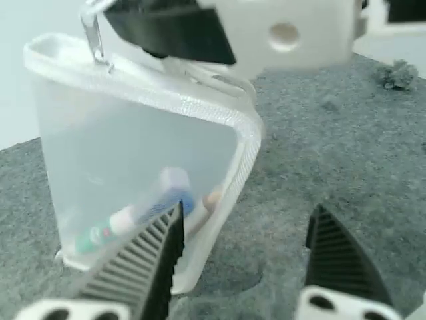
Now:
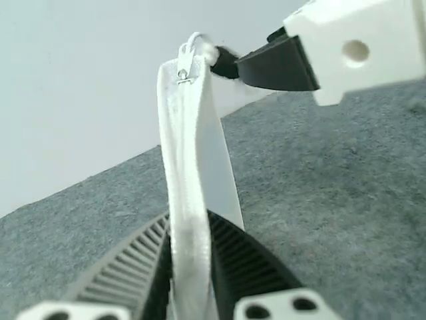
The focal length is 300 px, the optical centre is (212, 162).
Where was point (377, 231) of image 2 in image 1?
[284, 205]
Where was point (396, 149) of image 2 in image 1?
[307, 138]
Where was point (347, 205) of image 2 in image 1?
[264, 183]
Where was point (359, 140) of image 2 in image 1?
[280, 128]
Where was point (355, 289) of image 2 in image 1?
[262, 251]
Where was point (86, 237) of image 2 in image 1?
[17, 205]
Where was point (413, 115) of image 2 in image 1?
[325, 110]
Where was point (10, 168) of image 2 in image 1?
out of view
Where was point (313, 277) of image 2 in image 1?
[230, 242]
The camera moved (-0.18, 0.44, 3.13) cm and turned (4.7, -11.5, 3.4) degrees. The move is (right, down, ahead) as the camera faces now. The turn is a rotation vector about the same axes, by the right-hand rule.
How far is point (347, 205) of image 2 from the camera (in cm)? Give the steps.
In image 1: (264, 183)
Lens distortion: small
Corrected for the turn = (264, 183) rotated by (-4.7, 11.5, -3.4) degrees = (332, 205)
Parallax in x = 332 - 347 = -15 px
Pixels from centre = 332 - 212 = 120 px
Depth = (focal length * move right - pixels from centre * move ahead) / parallax = (300 * (-0.18) - 120 * 3.13) / (-15) = (-54 - 375.6) / (-15) = -429.6 / (-15) = 28.6 cm
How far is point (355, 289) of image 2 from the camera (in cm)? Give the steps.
In image 1: (262, 251)
Lens distortion: small
Corrected for the turn = (262, 251) rotated by (-4.7, 11.5, -3.4) degrees = (336, 279)
Parallax in x = 336 - 355 = -19 px
Pixels from centre = 336 - 212 = 124 px
Depth = (focal length * move right - pixels from centre * move ahead) / parallax = (300 * (-0.18) - 124 * 3.13) / (-19) = (-54 - 388.12) / (-19) = -442.12 / (-19) = 23.3 cm
